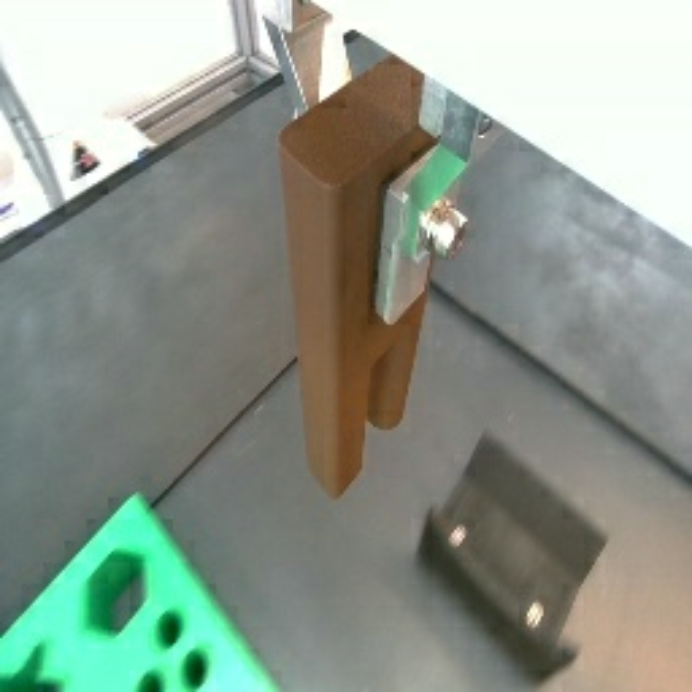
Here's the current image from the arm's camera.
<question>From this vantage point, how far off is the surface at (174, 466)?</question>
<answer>42.0 cm</answer>
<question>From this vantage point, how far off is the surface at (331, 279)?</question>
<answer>12.8 cm</answer>
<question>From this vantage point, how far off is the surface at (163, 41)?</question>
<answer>86.4 cm</answer>
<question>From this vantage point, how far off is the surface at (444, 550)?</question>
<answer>34.1 cm</answer>
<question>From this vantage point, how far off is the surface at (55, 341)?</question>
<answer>37.0 cm</answer>
